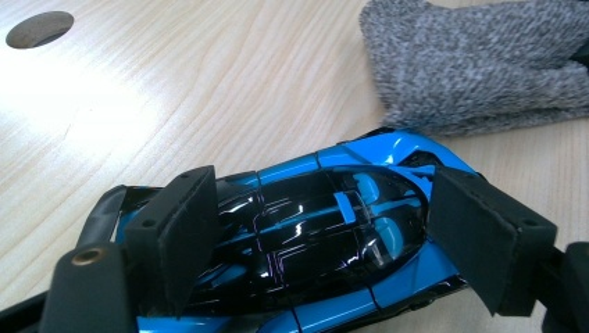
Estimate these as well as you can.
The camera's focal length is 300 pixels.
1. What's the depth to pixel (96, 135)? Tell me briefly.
Looks like 16.8 cm.
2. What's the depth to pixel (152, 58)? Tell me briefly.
Looks like 20.2 cm.
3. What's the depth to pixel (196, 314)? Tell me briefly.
Looks like 8.3 cm.
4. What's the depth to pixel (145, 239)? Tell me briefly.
Looks like 6.1 cm.
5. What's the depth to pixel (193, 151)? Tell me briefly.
Looks like 15.8 cm.
